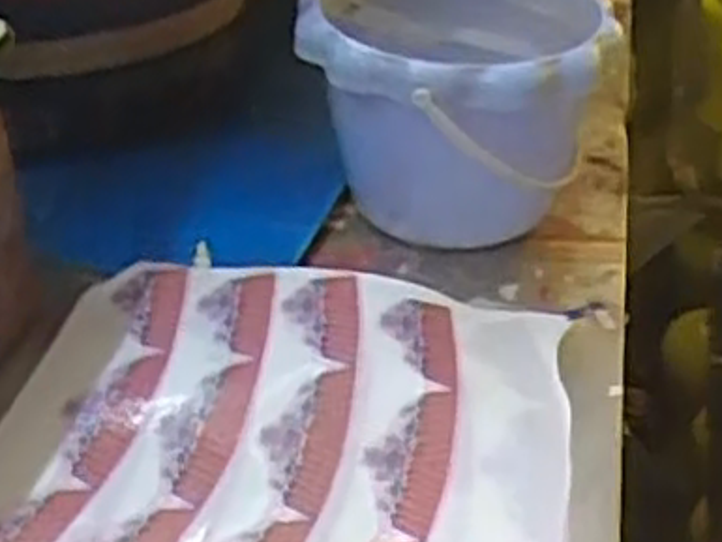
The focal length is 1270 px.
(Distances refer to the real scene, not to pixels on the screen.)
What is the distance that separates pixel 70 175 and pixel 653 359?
852 millimetres

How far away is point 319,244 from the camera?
67.3 cm

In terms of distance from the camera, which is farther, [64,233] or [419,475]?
[64,233]

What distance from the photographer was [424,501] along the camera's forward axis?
1.663ft

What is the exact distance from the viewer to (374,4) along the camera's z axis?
2.305 ft

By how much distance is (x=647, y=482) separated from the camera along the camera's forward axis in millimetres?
1148

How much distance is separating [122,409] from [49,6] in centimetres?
19.9

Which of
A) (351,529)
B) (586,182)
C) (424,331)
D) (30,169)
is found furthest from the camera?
(586,182)

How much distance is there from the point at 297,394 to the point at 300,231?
0.482 feet

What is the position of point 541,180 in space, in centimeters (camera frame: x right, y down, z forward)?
(9.1, -4.5, 63.6)

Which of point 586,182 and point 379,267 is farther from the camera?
point 586,182

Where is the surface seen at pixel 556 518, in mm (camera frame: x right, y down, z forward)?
(78, 100, 507)

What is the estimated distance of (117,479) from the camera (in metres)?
0.51

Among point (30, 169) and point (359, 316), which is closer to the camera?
point (359, 316)

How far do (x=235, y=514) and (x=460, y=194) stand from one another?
213 mm

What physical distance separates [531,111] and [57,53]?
0.25m

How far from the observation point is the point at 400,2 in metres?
0.72

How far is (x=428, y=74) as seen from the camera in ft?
1.90

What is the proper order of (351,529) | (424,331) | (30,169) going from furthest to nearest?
(30,169)
(424,331)
(351,529)

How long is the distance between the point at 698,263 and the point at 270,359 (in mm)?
884

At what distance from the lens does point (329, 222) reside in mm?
685

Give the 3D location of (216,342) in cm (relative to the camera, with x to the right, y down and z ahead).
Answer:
(-6.4, 3.2, 57.9)

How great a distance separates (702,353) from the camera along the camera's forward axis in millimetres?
1402
